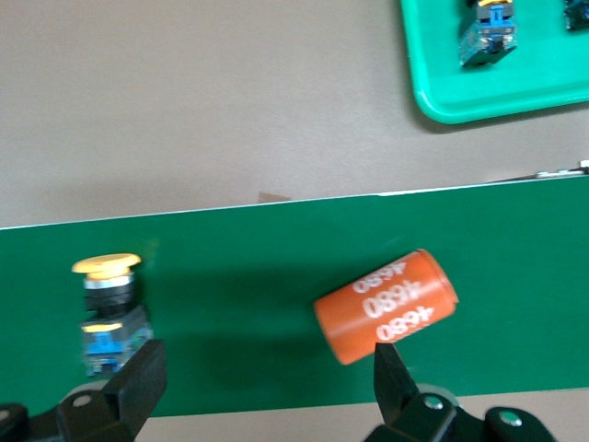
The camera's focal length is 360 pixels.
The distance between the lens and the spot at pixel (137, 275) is 25.2cm.
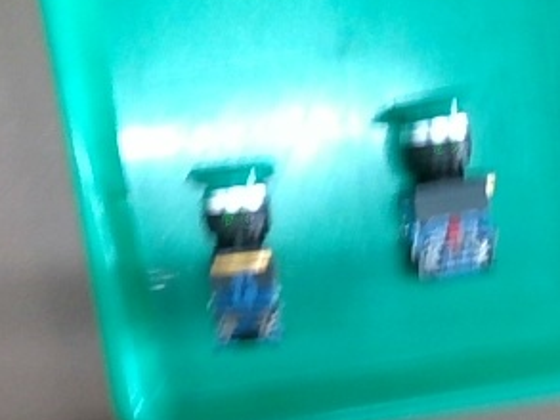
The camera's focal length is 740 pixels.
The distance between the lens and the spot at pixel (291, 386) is 34.2cm.
